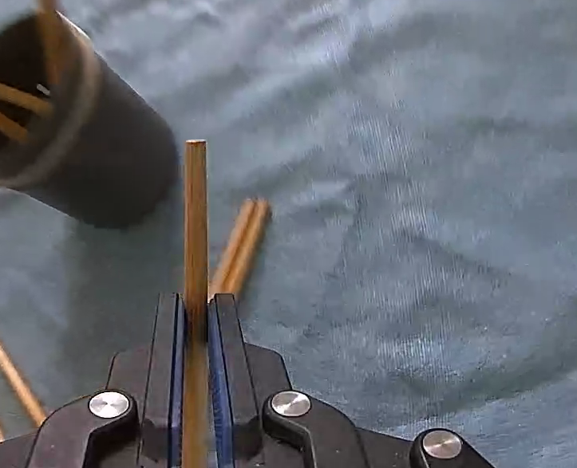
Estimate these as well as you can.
### Say the depth of the holder at x=100, y=155.
It's roughly 201 millimeters from the lens.

### the camera and pixel x=403, y=226 more than 300 millimeters apart?
no

### Pixel x=36, y=182 or pixel x=367, y=209: which one is nearer the camera?
Pixel x=36, y=182 is closer.

### Assess if pixel x=45, y=376 is at a larger distance from the camera than pixel x=510, y=222.
yes

### Which of pixel x=401, y=282 and pixel x=182, y=119 is the camera farther from?
The farther one is pixel x=182, y=119.

